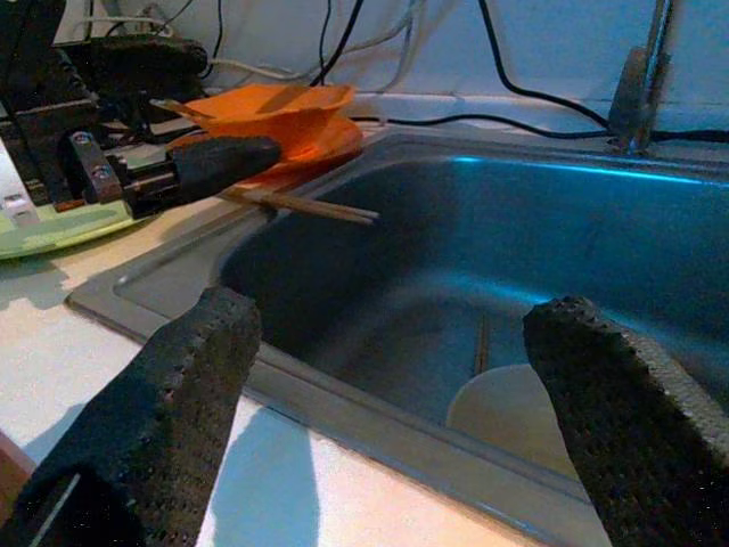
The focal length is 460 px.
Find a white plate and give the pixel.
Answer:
[519, 416]

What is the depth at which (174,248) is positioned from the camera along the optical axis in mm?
328

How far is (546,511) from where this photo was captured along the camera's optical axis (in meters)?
0.146

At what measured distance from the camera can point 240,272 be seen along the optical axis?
33.9cm

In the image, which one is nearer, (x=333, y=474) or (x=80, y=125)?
(x=333, y=474)

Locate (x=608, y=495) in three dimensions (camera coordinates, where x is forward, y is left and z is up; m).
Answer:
(0.074, -0.040, -0.037)

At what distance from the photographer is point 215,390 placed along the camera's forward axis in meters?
0.076

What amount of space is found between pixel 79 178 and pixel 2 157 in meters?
0.028

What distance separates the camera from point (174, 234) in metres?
0.358

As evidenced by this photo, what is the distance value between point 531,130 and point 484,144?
0.063 m

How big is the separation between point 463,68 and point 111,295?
1.495 feet

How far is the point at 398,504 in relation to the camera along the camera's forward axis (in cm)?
15.4

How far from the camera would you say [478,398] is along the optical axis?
364 mm

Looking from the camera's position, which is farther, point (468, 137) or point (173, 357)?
point (468, 137)

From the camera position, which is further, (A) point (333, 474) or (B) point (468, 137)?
(B) point (468, 137)

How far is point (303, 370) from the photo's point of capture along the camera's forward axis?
8.37 inches

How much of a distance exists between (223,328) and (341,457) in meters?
0.111

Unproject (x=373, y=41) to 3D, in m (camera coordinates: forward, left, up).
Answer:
(0.576, -0.012, 0.284)
